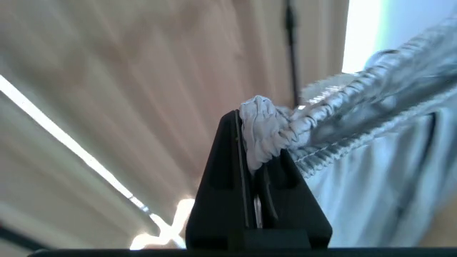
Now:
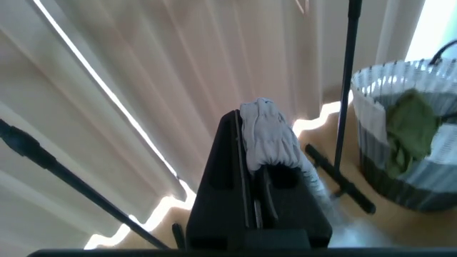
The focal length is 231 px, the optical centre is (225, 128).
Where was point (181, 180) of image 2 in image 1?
[152, 215]
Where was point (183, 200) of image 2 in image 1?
[157, 235]
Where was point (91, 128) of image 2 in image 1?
[43, 177]
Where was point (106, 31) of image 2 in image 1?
[50, 75]
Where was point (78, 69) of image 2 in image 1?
[22, 118]
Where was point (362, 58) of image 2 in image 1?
[308, 71]
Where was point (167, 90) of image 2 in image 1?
[125, 126]
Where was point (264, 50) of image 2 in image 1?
[217, 75]
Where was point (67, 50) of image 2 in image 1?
[7, 100]
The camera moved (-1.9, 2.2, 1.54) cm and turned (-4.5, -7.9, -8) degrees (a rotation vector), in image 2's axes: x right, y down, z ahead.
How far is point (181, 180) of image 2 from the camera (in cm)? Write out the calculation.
In image 1: (152, 215)
Lens distortion: small
With the camera's turn undone = (152, 215) rotated by (4.5, 7.9, 8) degrees = (178, 184)
Shift in y = 184 - 180 = 4 px, too small to triangulate
Estimated depth ≈ 103.1 cm
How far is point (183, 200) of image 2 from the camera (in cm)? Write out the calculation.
In image 1: (157, 235)
Lens distortion: small
With the camera's turn undone = (157, 235) rotated by (4.5, 7.9, 8) degrees = (180, 203)
Shift in x = 180 - 183 = -3 px, too small to triangulate
Estimated depth ≈ 110.8 cm
